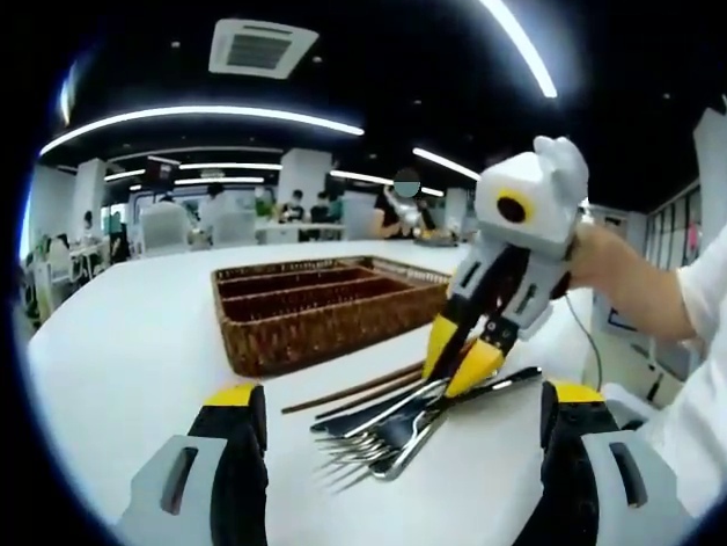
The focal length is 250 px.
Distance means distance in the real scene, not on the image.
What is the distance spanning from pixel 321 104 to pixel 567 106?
306.9 cm

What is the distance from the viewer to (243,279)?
0.33 m

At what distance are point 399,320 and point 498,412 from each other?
0.17m

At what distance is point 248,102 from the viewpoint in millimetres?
2293

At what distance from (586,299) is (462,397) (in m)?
0.54

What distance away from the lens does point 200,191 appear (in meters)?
3.36

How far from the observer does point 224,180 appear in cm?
348.6

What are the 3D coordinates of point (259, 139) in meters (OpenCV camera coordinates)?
(-1.708, -2.110, 3.260)

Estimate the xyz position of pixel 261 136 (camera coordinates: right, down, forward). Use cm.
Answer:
(-169.1, -216.4, 324.1)

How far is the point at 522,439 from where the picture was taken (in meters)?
0.11

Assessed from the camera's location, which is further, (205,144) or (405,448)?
(205,144)

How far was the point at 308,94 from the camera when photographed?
7.931ft

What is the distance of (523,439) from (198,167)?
467.1 cm

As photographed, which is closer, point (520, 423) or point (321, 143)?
point (520, 423)

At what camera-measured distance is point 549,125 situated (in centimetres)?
209.6

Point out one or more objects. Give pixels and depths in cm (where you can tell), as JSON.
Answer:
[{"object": "white table", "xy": [124, 378]}, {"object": "wicker tray", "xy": [299, 336], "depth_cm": 22.2}]

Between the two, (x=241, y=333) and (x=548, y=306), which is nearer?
(x=548, y=306)

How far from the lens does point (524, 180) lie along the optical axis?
0.12m
